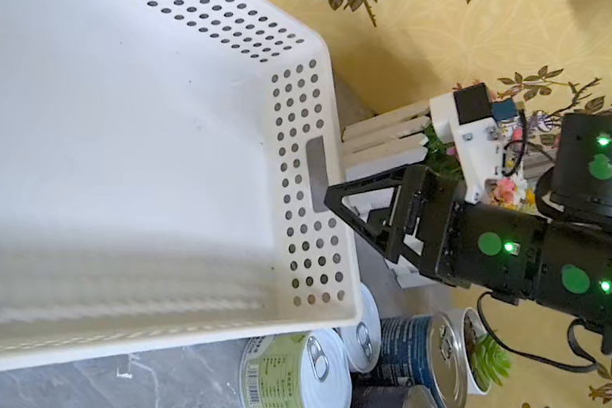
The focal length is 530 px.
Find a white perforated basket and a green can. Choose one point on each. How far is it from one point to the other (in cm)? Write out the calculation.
White perforated basket: pixel (132, 142), depth ≈ 40.7 cm
Green can: pixel (295, 377), depth ≈ 41.4 cm
Difference in the image plane ≈ 21.3 cm
Depth difference = 41.4 - 40.7 = 0.7 cm
Straight-line distance = √(difference in the image plane² + depth difference²) = √(21.3² + 0.7²) = 21.3 cm
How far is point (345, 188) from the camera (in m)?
0.43
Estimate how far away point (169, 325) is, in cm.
39.0
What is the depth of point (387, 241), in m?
0.38
